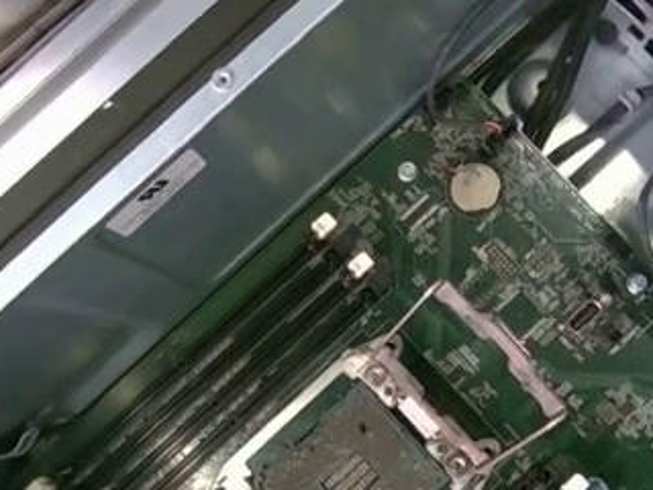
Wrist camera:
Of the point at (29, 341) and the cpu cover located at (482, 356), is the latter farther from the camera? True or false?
True.
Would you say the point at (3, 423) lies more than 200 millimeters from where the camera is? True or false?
True.
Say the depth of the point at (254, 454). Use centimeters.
I'd say 31.2 centimeters.
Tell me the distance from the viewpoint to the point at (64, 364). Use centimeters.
Looks like 28.1 centimeters.
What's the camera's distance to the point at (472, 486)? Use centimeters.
30.0 centimeters.
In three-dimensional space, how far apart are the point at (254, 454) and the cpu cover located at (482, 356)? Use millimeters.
I get 97 millimeters.
